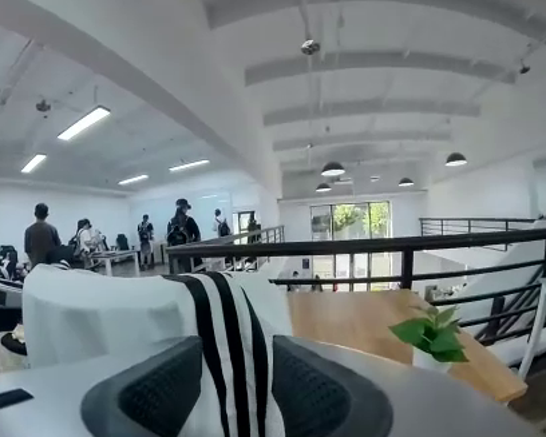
In camera coordinates, the spot at <105, 142> has a depth of 13.1 feet.
Measured in 3D, the distance from the spot at <390, 130> to the spot at <333, 230> is 11.6 feet.
Measured from the camera, the spot at <333, 230> is 22.8 feet away.
